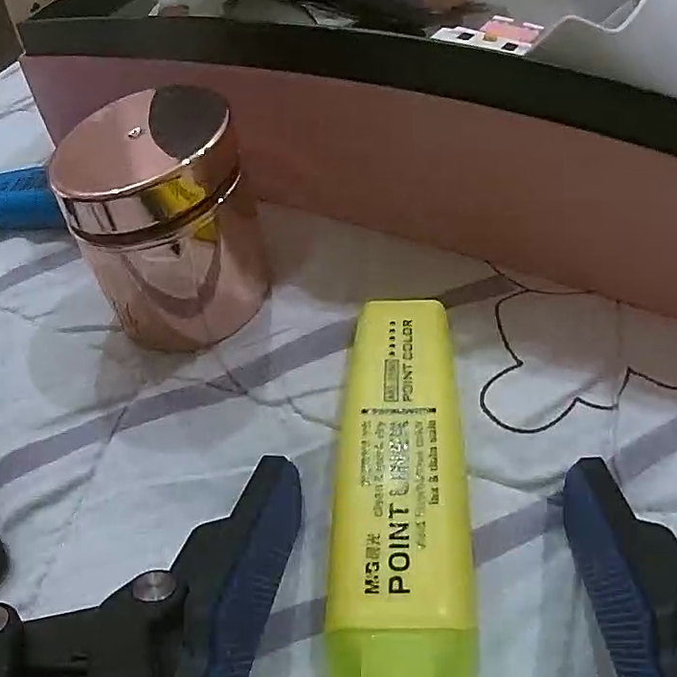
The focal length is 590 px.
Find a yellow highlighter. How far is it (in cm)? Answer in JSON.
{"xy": [399, 626], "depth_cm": 8.4}
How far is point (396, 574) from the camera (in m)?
0.09
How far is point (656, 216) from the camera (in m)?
0.12
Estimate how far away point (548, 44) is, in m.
0.11
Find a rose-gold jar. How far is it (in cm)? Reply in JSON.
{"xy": [160, 207], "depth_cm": 10.7}
